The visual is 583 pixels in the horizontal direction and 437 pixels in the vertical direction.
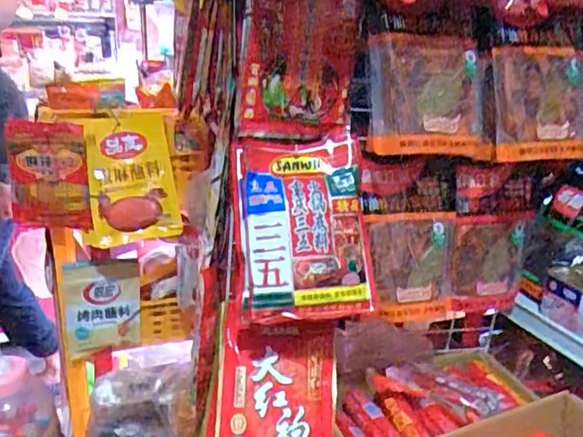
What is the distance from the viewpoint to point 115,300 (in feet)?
3.86

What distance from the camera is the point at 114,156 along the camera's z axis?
3.549ft

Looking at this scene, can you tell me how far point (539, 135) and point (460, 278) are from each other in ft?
0.83

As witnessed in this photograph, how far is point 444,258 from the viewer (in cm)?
86.0

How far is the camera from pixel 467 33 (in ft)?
2.56

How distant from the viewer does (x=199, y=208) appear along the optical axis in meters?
1.00

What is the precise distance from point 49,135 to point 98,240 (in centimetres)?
20.9

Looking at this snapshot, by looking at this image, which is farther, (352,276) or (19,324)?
(19,324)

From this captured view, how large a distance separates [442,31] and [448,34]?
0.01 meters

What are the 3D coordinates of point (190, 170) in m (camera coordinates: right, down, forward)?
(-0.210, -0.099, 1.185)

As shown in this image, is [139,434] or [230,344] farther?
[139,434]

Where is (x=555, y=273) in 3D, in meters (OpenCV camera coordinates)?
(0.433, 0.090, 0.937)

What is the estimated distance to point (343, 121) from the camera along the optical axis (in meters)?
0.81

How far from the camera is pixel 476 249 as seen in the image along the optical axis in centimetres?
92.5

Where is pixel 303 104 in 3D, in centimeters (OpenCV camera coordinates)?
(1.6, -15.5, 78.1)

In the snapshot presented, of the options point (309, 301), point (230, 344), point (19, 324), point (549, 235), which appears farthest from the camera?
point (19, 324)

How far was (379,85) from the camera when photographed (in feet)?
2.56

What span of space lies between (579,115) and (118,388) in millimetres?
953

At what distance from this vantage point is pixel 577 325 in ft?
2.93

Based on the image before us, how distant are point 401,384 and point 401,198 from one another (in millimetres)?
287

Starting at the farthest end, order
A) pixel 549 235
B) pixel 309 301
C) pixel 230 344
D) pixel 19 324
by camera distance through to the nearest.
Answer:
pixel 19 324 → pixel 549 235 → pixel 230 344 → pixel 309 301

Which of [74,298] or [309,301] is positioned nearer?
[309,301]

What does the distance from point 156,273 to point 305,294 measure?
1.877 feet
